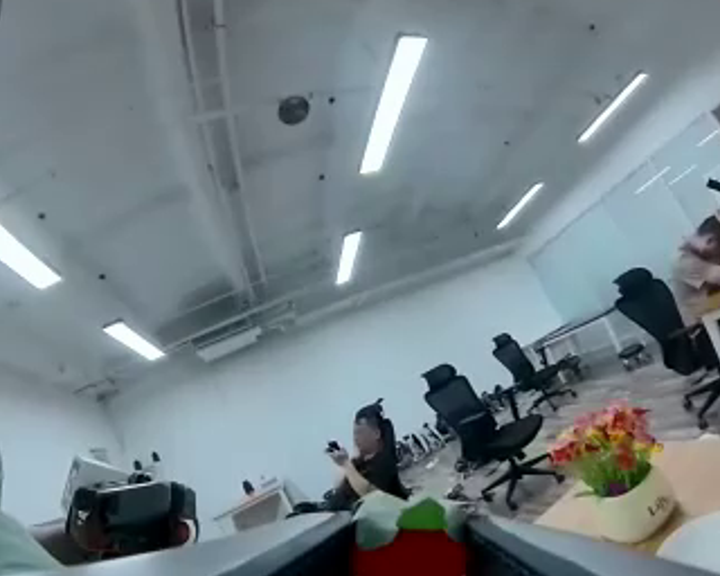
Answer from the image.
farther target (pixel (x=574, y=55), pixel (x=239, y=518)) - Pixel (x=239, y=518)
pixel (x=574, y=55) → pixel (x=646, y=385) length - 4.02 meters
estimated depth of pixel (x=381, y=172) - 4.35 meters
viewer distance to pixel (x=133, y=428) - 4.58 meters
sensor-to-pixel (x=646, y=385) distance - 2.45 meters
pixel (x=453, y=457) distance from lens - 3.81 meters
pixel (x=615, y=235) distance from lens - 4.57 meters
